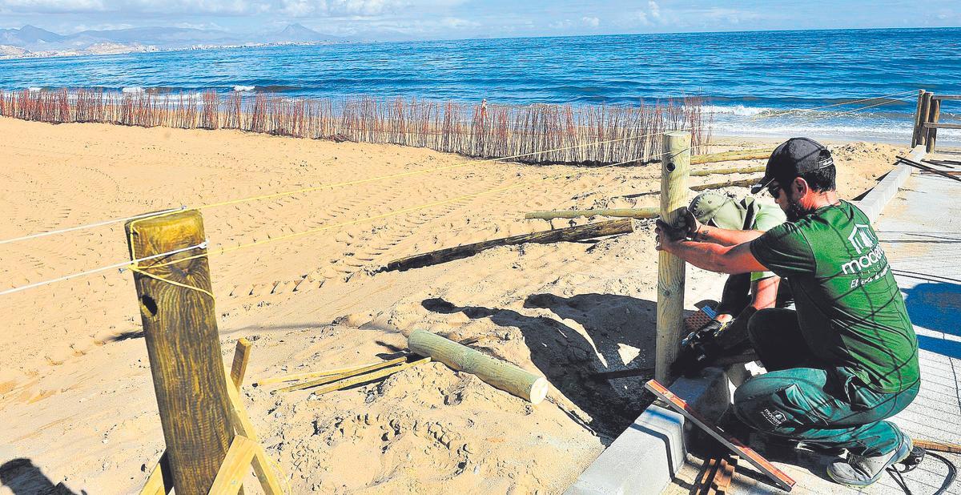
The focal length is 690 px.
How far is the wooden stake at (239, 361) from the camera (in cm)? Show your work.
Endpoints: (245, 338), (234, 386)
Actual size ≈ 17.9 cm
Size in pixels = sqrt((245 - 234)^2 + (386 - 338)^2) = 49 px
Depth = focal length * actual size / size in pixels = 690 * 17.9 / 49 = 252.1 cm
